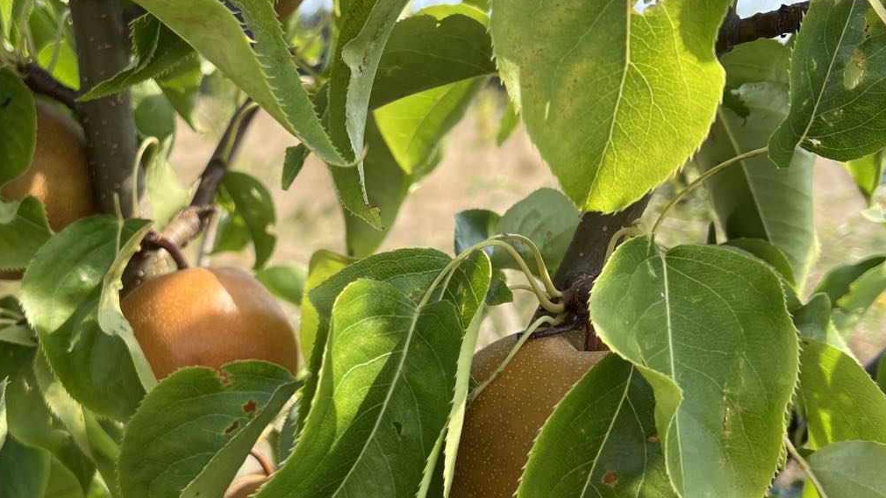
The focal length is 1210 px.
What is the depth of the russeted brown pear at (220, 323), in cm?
63.0
